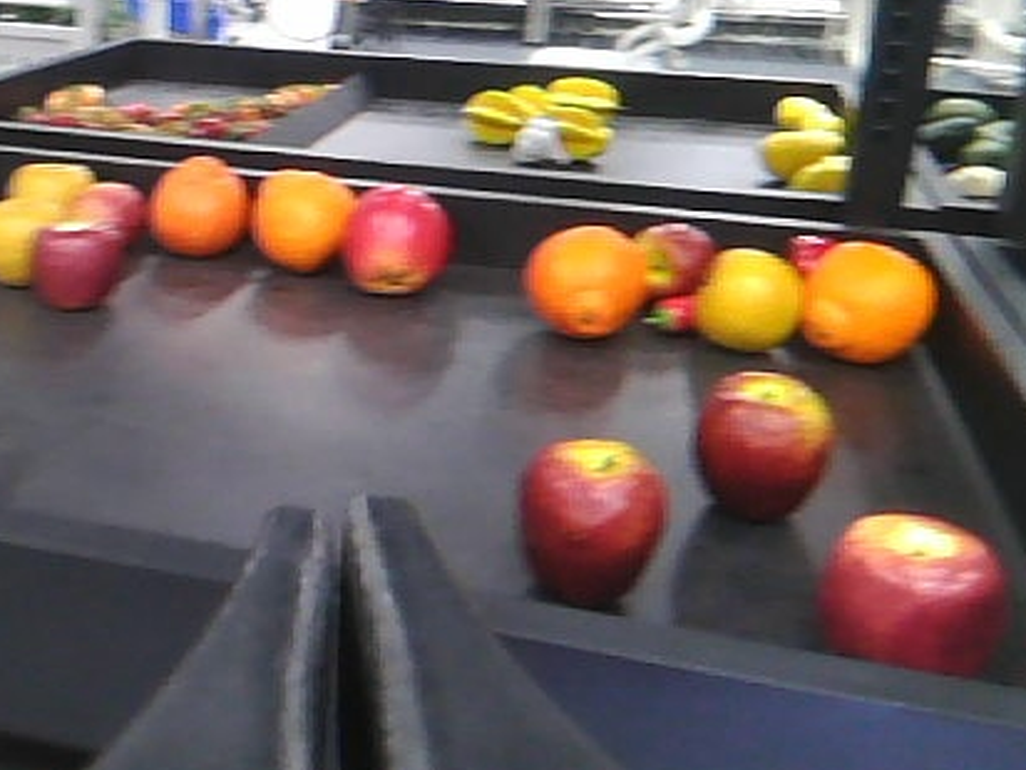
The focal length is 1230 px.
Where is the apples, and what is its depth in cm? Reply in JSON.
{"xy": [592, 517], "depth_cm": 60.0}
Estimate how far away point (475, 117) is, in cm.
168.3
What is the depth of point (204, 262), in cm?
117.5
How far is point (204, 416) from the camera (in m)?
0.839
